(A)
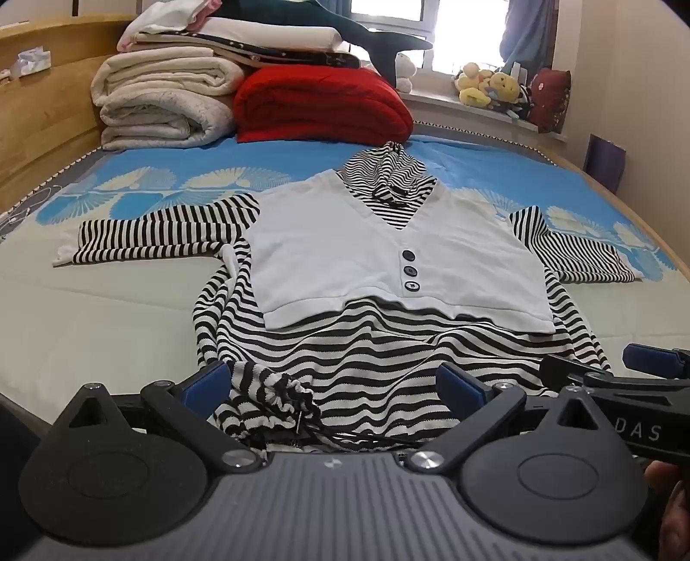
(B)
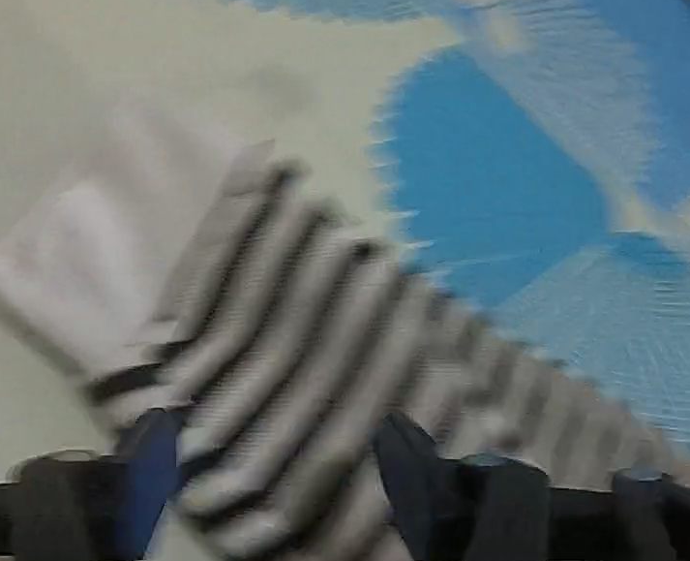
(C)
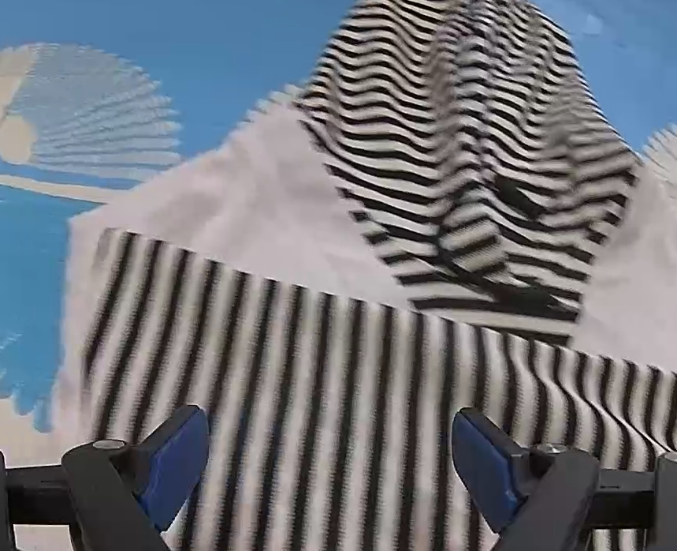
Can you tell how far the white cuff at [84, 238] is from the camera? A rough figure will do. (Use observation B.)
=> 9 in.
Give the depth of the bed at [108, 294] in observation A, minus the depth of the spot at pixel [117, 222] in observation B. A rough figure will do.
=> 5 in.
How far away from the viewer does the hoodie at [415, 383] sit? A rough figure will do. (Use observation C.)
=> 11 in.
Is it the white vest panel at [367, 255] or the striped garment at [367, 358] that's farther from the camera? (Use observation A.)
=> The white vest panel.
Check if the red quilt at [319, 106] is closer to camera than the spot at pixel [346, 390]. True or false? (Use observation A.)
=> False.
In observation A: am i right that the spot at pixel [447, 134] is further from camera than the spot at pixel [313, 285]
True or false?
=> True.
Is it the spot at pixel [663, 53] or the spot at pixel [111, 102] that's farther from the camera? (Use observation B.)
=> The spot at pixel [663, 53].
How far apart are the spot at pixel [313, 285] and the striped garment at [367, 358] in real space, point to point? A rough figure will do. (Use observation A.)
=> 5 in.
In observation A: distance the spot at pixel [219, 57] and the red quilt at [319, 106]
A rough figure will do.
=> 16 in.
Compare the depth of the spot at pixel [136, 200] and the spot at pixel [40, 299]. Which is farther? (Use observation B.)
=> The spot at pixel [136, 200].
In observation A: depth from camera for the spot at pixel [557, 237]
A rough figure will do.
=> 22 in.
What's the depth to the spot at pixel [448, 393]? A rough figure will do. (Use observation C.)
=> 11 in.
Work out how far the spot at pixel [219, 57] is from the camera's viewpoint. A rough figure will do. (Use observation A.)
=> 32 in.
